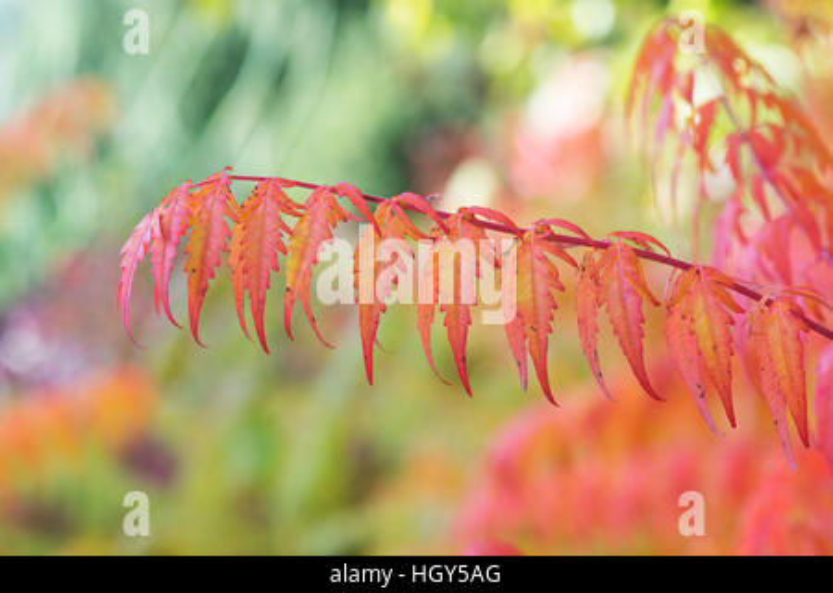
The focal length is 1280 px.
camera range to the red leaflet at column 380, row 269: 54.9 cm.
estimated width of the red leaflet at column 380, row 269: 2.5 cm.
